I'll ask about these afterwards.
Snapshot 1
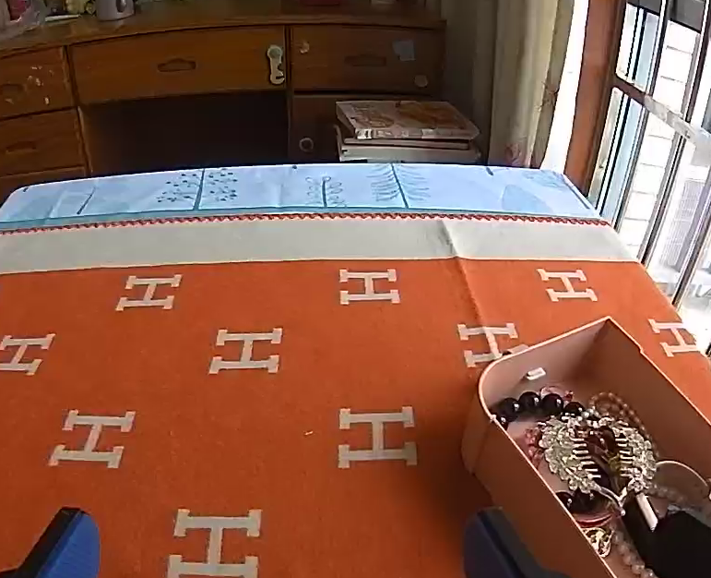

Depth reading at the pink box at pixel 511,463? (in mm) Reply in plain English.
Around 267 mm.

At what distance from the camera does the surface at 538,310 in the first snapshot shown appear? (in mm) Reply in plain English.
Its depth is about 429 mm.

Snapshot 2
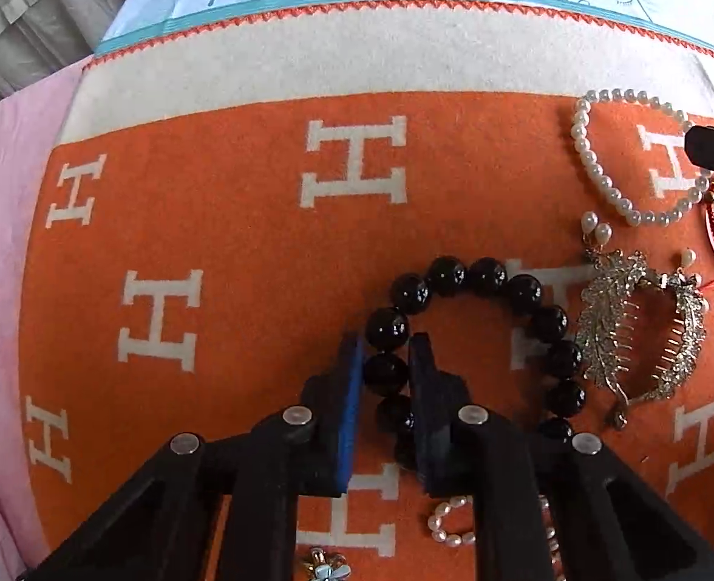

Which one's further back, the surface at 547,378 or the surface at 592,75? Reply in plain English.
The surface at 592,75 is the farther one.

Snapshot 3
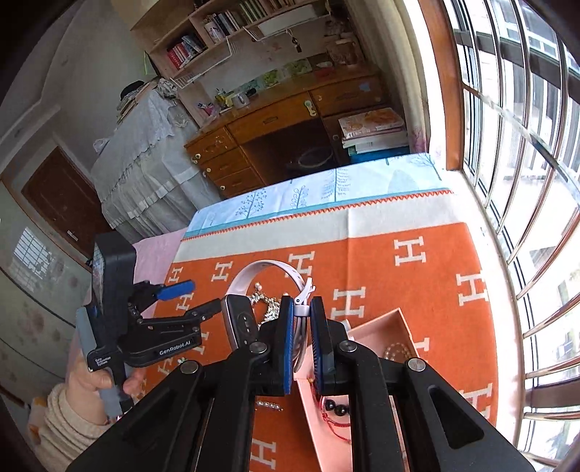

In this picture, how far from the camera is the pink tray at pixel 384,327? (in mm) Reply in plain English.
Somewhere near 251 mm.

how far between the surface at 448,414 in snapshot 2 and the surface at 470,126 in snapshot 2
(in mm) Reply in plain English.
Roughly 127 mm in a straight line.

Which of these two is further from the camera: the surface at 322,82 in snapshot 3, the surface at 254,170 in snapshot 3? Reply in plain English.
It's the surface at 254,170 in snapshot 3.

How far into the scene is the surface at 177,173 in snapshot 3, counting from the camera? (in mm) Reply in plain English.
Its depth is about 1353 mm.

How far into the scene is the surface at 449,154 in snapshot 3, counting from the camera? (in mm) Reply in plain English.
It's about 736 mm away.

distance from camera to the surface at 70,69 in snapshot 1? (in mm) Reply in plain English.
Somewhere near 1115 mm.

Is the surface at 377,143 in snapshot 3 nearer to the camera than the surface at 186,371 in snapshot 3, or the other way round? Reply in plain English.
That would be the surface at 186,371 in snapshot 3.

